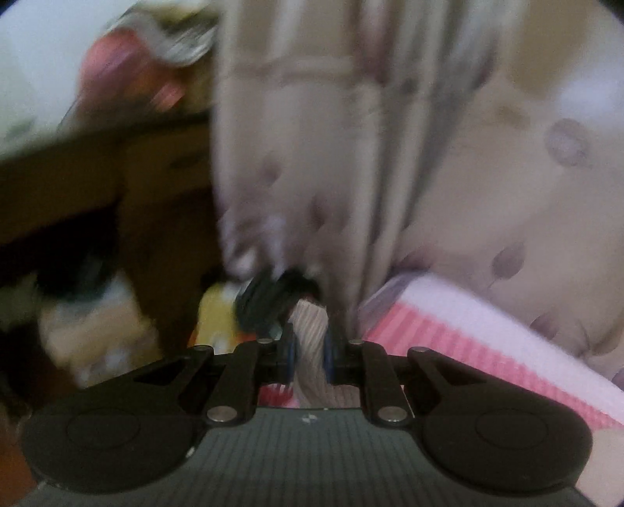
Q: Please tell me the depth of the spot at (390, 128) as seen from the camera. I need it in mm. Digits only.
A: 371
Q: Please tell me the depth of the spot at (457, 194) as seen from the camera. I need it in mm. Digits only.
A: 372
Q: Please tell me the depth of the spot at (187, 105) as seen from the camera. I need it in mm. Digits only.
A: 506
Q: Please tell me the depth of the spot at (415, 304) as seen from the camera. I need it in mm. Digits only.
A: 420
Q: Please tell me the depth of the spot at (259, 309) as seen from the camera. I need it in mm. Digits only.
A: 678
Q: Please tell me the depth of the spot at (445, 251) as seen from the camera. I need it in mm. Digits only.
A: 446
